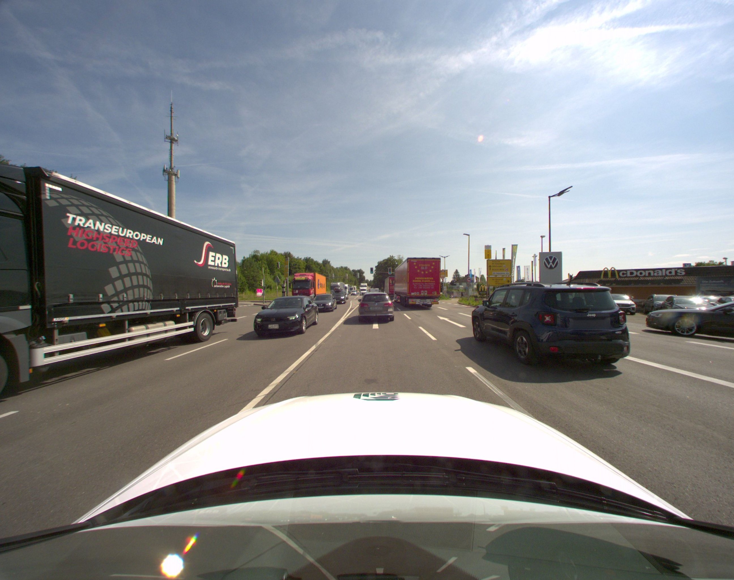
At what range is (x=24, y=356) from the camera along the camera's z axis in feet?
15.1

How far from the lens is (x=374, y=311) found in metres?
12.6

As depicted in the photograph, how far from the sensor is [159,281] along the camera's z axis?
24.8 feet

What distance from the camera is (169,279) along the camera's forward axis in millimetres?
7880

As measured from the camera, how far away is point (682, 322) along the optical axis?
9.10 m

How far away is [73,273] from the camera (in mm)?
5440

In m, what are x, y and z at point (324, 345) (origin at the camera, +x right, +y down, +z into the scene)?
(-1.34, 1.60, 7.84)

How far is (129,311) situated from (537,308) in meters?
8.99

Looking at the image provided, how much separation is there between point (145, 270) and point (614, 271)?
3993 centimetres

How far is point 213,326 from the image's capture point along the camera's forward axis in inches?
411

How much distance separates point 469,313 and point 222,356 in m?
14.9

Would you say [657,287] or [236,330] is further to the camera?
[657,287]

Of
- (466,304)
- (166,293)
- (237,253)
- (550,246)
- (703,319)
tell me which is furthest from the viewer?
(466,304)

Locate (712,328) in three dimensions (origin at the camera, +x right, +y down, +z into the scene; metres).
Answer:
(10.66, 1.23, 8.61)

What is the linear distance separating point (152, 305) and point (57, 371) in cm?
237

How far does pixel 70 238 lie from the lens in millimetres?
5571

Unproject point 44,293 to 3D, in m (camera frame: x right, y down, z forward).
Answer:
(-5.96, 0.09, 4.98)

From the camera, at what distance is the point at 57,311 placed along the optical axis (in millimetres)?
5144

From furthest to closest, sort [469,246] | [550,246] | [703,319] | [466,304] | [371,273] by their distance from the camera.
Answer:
[371,273], [469,246], [466,304], [550,246], [703,319]

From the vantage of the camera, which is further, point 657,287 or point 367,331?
point 657,287

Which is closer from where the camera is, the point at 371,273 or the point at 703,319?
the point at 703,319

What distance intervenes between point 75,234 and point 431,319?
12.5 m

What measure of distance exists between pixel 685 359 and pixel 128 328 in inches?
510
